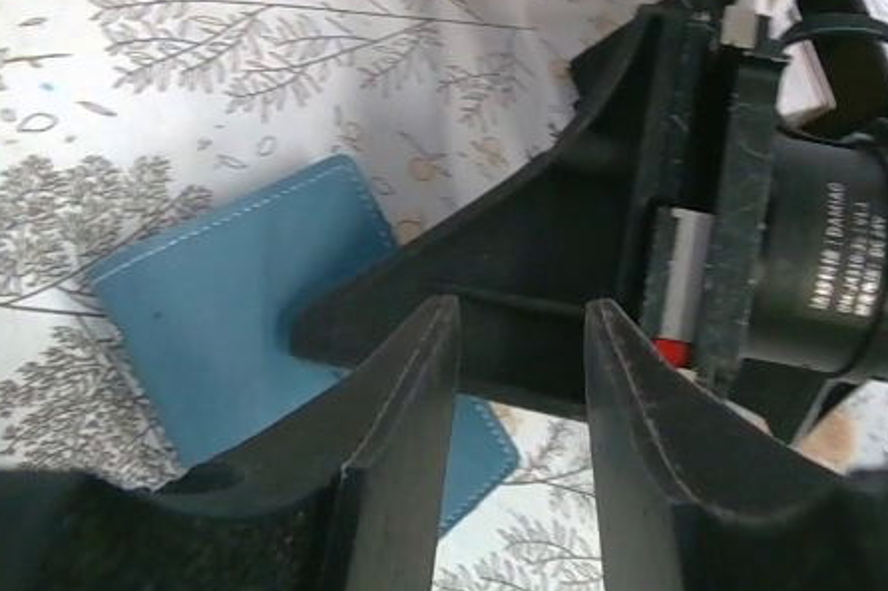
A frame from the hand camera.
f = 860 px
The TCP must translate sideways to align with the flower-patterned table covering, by 12.3 cm left.
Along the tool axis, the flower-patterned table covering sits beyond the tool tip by 9.7 cm.
